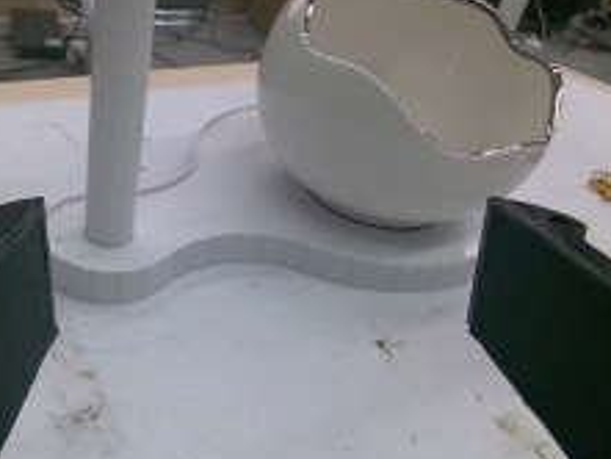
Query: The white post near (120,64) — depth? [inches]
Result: 7.6 inches
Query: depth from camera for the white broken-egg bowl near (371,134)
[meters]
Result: 0.239 meters
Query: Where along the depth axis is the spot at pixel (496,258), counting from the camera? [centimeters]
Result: 10.3 centimeters
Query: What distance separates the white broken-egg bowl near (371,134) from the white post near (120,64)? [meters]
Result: 0.099 meters
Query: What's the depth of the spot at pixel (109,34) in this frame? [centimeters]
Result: 18.7 centimeters
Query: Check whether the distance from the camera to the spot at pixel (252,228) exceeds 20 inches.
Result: No
